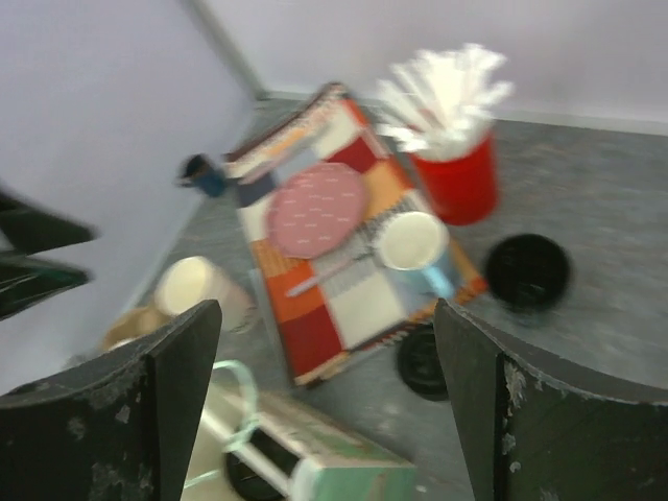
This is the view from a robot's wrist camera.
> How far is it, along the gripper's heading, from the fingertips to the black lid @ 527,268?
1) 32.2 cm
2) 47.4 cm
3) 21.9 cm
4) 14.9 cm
3) 21.9 cm
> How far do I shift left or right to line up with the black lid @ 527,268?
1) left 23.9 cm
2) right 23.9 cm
2) right 23.9 cm
